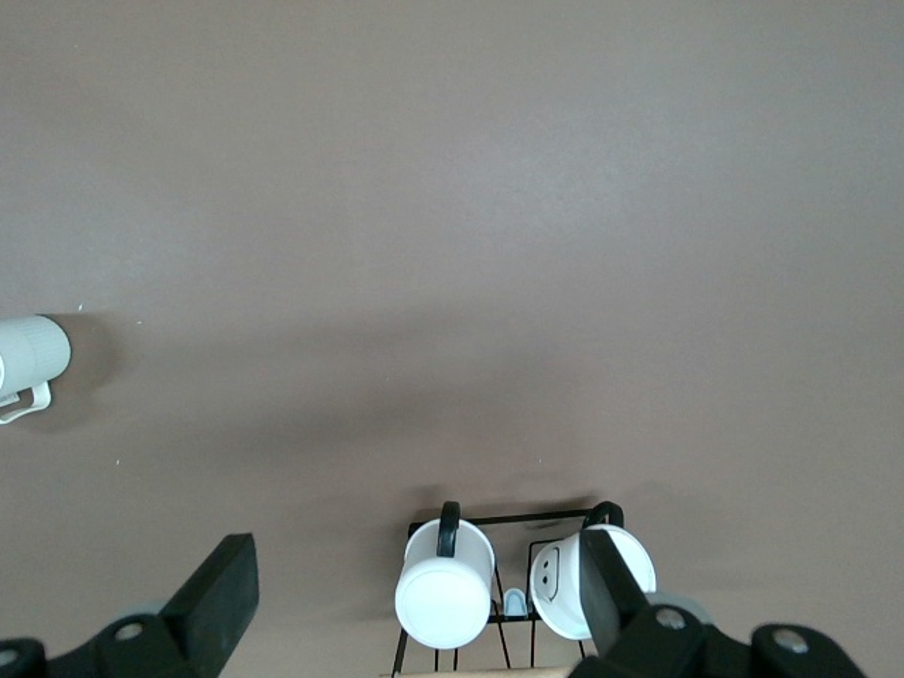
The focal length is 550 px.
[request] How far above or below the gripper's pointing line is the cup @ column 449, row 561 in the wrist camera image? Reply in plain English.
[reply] Moving 18.0 centimeters down aligns it.
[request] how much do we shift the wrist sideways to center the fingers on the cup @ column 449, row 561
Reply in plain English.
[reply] Should be 0.9 centimeters to the right.
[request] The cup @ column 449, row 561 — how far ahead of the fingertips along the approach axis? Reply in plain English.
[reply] Around 31.7 centimeters to go.
